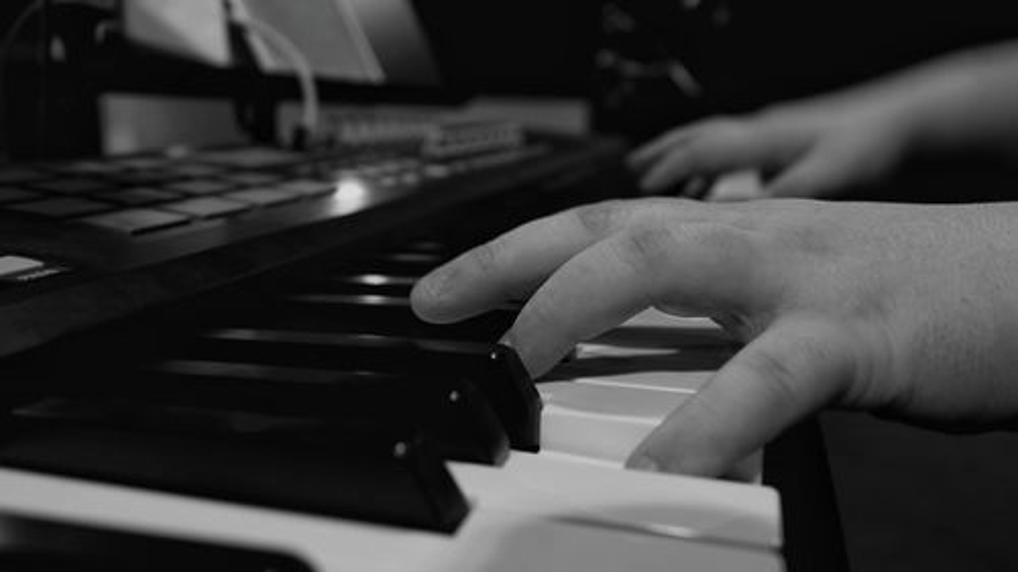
Edge to edge, the black key near (296, 395) spans 9 millimetres.
The range from the camera to the black key near (296, 395) is 245 millimetres.
The physical length of the black key near (296, 395) comes to roughly 85 millimetres.
